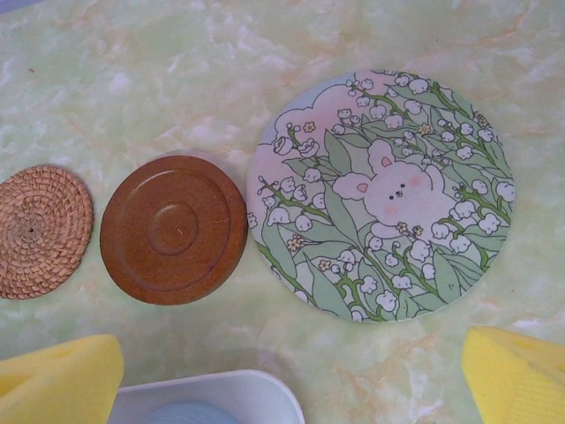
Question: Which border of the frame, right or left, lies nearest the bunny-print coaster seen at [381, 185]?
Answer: Right.

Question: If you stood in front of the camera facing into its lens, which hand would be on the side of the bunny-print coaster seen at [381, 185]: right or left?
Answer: Left.

